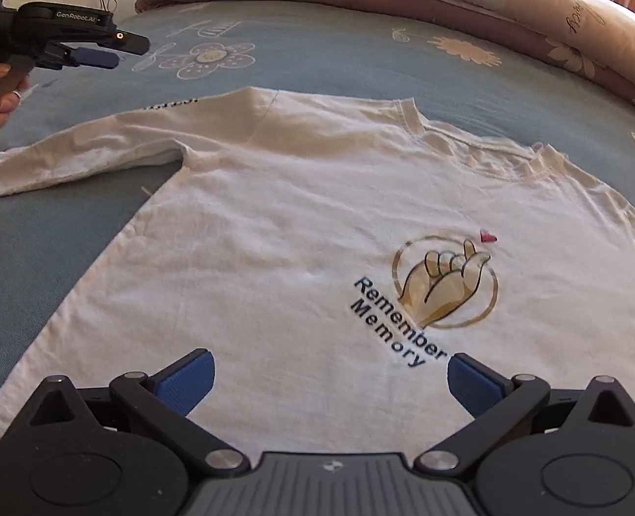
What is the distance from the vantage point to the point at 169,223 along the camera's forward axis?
0.892ft

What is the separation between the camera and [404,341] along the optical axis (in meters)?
0.213

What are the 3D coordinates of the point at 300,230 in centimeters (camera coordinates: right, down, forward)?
(-1.3, -2.0, 27.0)

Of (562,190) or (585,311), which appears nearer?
(585,311)

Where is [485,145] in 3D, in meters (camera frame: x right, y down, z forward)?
(0.182, -0.124, 0.355)

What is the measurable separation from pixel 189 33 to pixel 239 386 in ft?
2.451

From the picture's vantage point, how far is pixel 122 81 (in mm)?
489

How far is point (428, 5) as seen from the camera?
0.698 metres

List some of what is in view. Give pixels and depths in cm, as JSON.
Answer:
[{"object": "bed", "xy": [345, 56], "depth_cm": 51.7}, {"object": "white shirt", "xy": [296, 246], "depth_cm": 26.1}]

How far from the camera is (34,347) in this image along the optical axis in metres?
0.199

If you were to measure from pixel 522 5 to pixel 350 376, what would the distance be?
33.27 inches

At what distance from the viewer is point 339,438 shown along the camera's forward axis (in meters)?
0.176

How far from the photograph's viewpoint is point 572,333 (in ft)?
0.689

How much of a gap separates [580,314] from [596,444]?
0.222 meters

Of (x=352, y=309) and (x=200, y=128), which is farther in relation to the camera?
(x=200, y=128)

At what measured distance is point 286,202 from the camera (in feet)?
0.945

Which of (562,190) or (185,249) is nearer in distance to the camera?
(185,249)

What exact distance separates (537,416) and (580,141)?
0.487 metres
